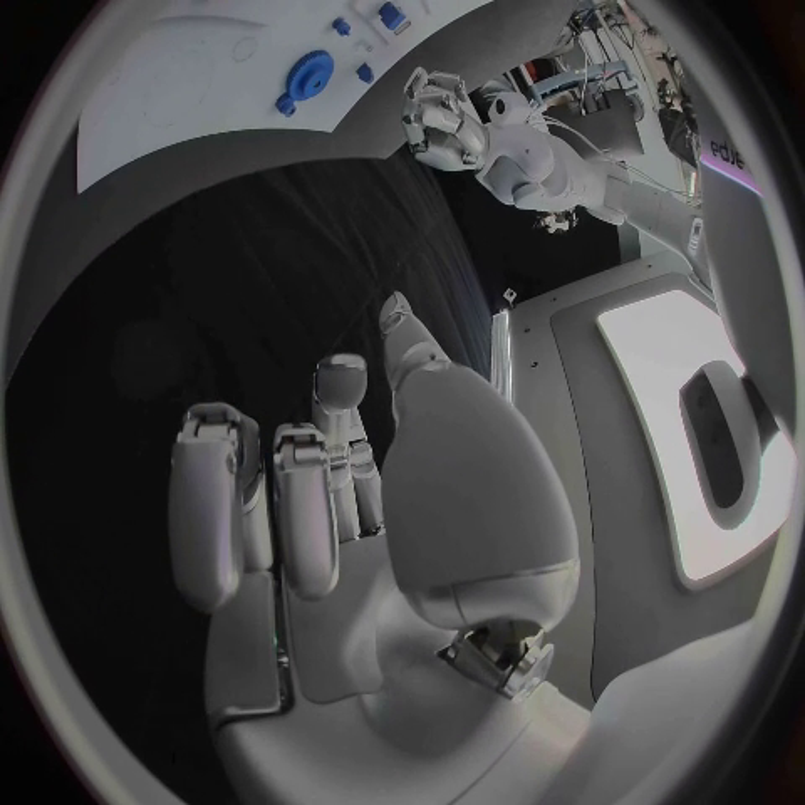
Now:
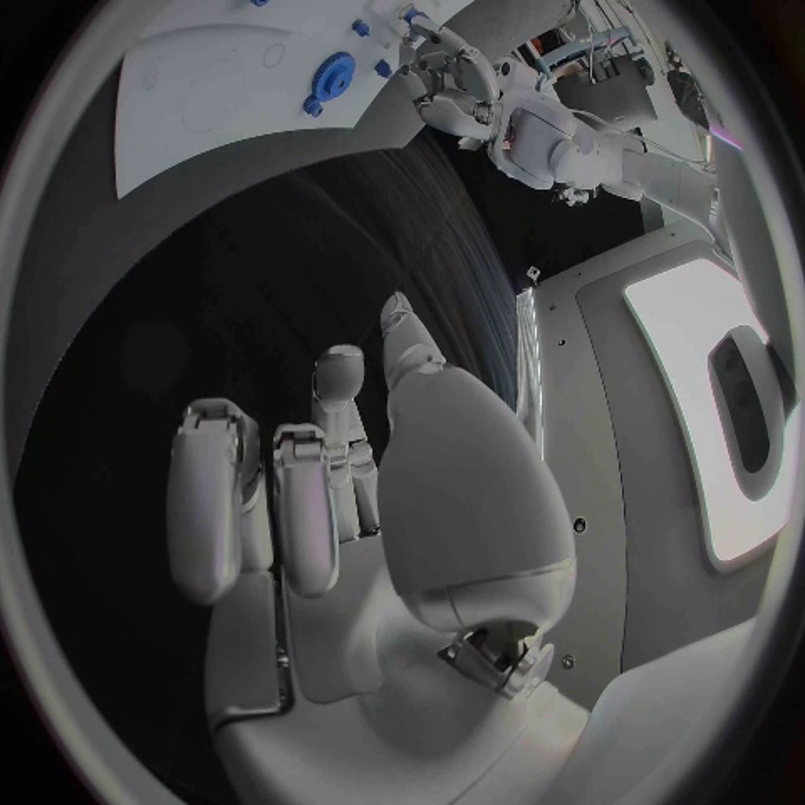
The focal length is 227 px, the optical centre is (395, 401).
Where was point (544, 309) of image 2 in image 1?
[518, 331]
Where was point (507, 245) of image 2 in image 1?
[485, 266]
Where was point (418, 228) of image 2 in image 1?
[396, 242]
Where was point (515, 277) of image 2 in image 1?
[492, 298]
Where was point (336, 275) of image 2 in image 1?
[305, 285]
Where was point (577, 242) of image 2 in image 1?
[555, 267]
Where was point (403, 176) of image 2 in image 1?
[385, 189]
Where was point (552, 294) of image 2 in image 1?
[527, 317]
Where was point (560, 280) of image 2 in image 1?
[536, 304]
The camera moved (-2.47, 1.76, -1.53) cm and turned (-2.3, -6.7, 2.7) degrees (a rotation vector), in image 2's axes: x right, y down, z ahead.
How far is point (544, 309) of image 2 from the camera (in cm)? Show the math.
Match in image 1: (518, 331)
Lens distortion: too large to triangulate
Depth ≈ 221.3 cm
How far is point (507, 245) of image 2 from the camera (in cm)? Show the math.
Match in image 1: (485, 266)
Lens distortion: too large to triangulate
Depth ≈ 238.4 cm
